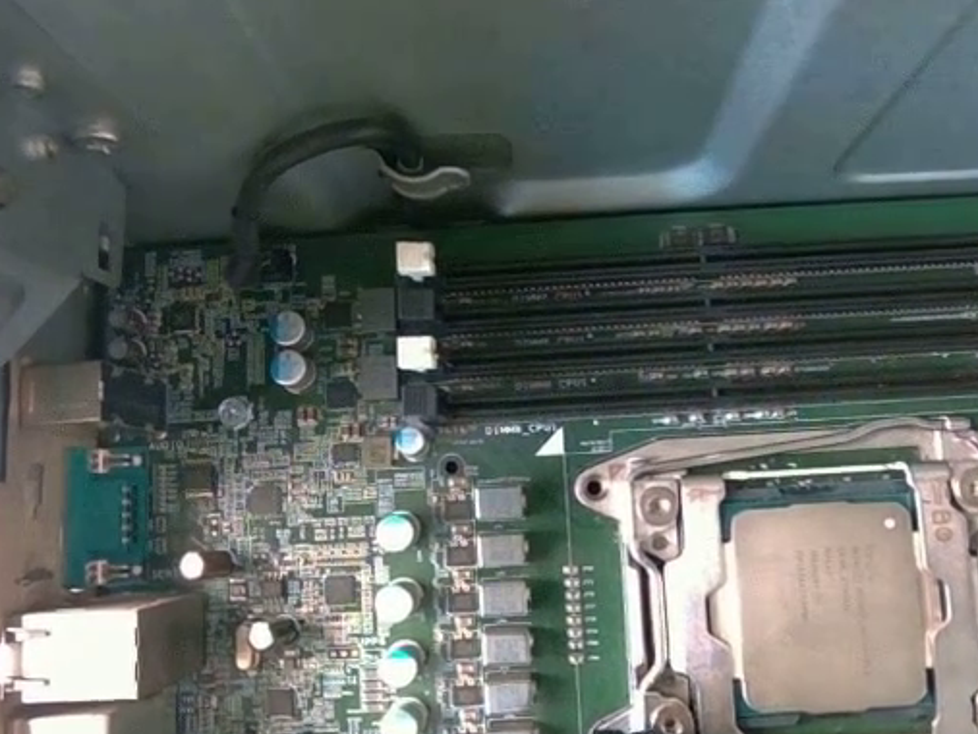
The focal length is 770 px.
Measured across, the cpu comes to 2 in.
The distance from the camera to the cover is 6 in.
The range from the camera to the board is 7 in.
The straight-line distance between the board at [298, 530] and the cpu at [826, 603] is 5 in.
Seen from the camera, the cpu lies at a depth of 6 in.
